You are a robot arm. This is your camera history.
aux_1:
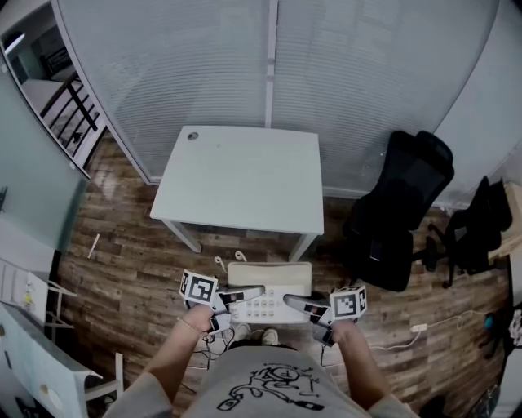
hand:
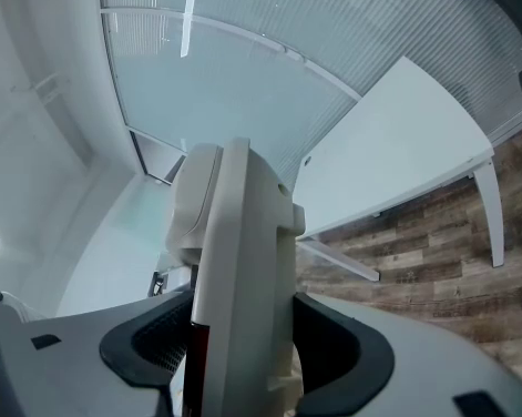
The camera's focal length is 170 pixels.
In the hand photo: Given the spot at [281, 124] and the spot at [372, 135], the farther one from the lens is the spot at [281, 124].
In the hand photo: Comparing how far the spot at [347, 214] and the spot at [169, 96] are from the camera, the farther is the spot at [169, 96].
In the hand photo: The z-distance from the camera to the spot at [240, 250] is 81 millimetres.
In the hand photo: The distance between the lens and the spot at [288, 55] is 600 millimetres.
